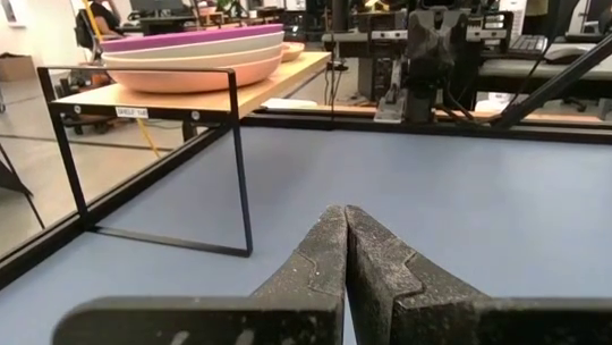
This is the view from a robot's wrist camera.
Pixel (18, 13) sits 174.2 inches from the camera.
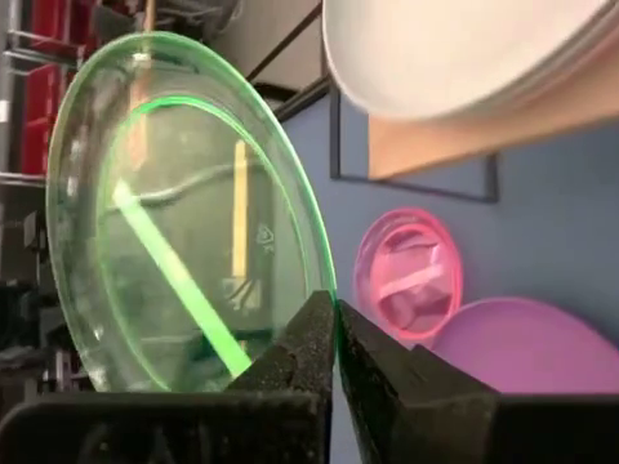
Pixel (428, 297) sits 17.3 inches from the camera.
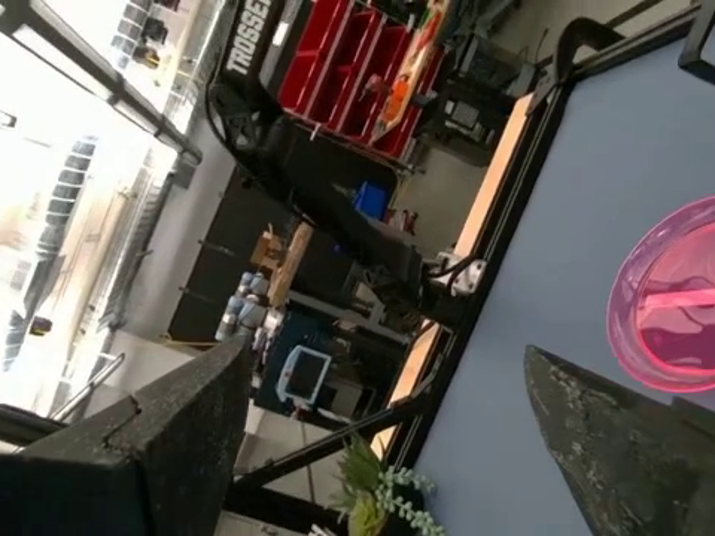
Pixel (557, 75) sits 27.4 inches from the camera.
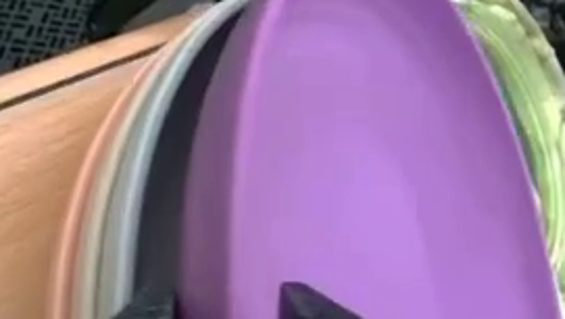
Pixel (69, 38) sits 26.9 inches from the camera.
